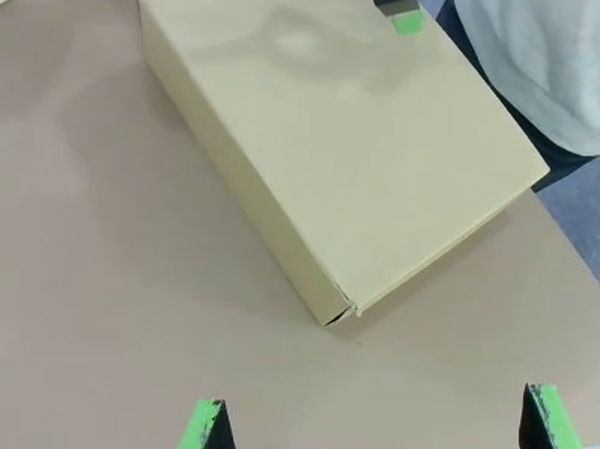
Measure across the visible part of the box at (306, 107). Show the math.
Physical span: about 23.1 cm
Opposite edges: (219, 167), (432, 22)
Span in pixels = sqrt((432 - 219)^2 + (167 - 22)^2) = 258 px
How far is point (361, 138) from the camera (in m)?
0.41
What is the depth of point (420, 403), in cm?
48.3
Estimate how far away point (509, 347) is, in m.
0.51
